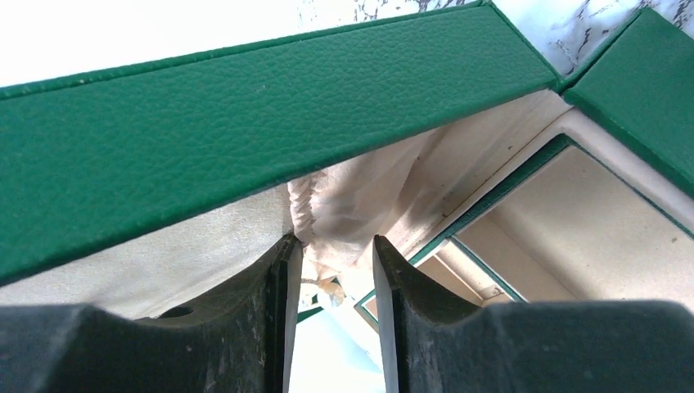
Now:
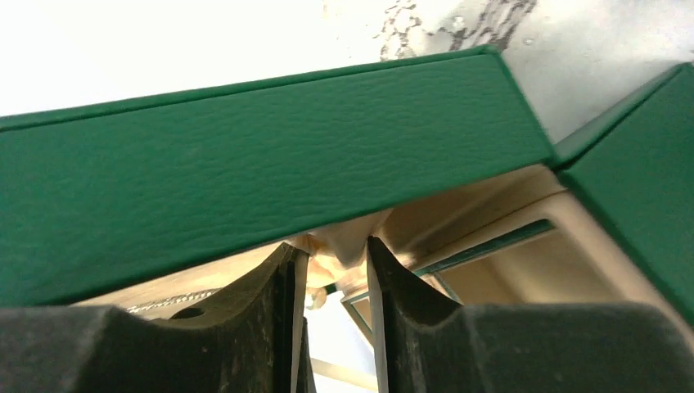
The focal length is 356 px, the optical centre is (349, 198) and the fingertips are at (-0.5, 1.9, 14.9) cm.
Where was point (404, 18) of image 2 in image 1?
[373, 2]
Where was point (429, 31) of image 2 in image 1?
[397, 6]
